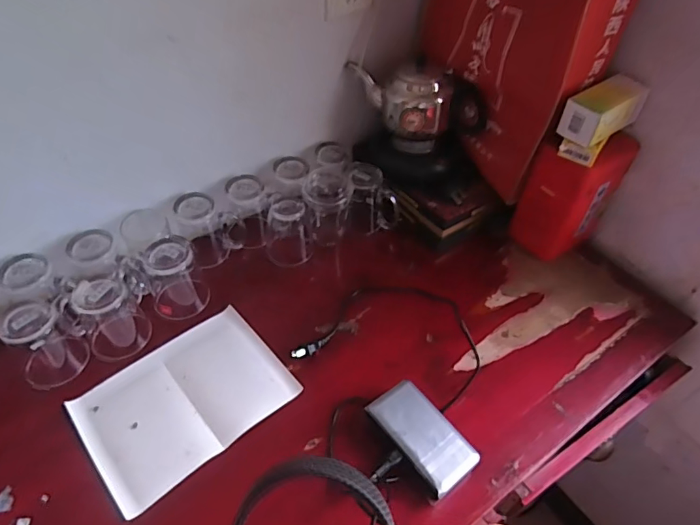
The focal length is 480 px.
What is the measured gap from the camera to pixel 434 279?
836 mm

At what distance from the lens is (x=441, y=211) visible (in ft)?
2.576

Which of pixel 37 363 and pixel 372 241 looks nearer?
pixel 37 363

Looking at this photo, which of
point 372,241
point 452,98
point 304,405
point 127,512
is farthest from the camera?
point 372,241

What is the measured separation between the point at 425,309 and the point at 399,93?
1.107 ft

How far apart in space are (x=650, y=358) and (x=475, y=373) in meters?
0.259

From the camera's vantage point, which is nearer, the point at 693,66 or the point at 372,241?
the point at 693,66

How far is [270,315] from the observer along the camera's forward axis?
723mm

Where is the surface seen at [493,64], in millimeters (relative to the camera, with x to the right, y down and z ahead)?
(204, -282, 687)

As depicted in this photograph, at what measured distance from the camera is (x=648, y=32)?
2.195 feet

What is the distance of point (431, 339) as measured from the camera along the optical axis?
70.3 centimetres

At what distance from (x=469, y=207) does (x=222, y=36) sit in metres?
0.454

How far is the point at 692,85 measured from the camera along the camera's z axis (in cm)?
64.8

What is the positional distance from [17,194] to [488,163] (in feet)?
2.283

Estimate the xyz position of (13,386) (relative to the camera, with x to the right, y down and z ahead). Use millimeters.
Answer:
(-436, 161, 626)

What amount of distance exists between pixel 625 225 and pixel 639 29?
0.306m

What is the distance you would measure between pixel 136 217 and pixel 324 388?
0.373 meters

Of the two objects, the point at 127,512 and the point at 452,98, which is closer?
the point at 127,512

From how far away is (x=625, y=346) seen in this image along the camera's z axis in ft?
2.307

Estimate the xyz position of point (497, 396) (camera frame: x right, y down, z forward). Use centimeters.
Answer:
(19.6, 17.8, 64.3)

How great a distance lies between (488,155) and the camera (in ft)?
2.659

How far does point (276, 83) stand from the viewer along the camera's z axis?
745 millimetres

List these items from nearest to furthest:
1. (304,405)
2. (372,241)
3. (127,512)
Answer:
(127,512) → (304,405) → (372,241)
